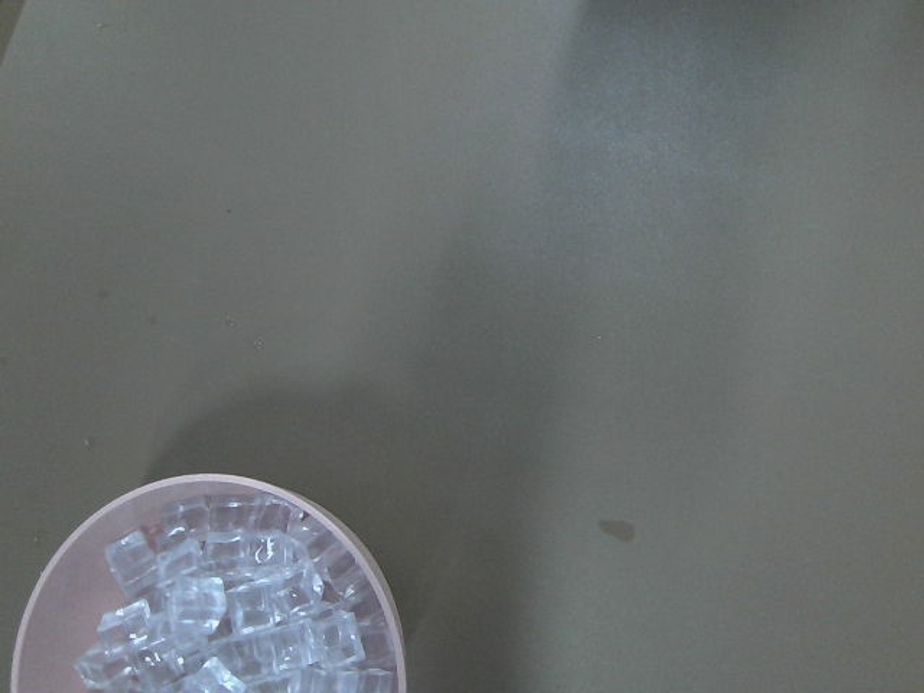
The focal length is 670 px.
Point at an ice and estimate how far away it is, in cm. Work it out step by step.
Pixel: (197, 605)
Edge pixels: (167, 604), (225, 606)
Size in pixels = √((225 - 167)² + (606 - 604)²) = 58 px
Real size ≈ 3.1 cm
Depth = focal length · real size / size in pixels = 670 · 3.1 / 58 = 35.8 cm
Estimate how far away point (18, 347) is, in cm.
45.8
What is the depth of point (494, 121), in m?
0.437
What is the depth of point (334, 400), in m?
0.428
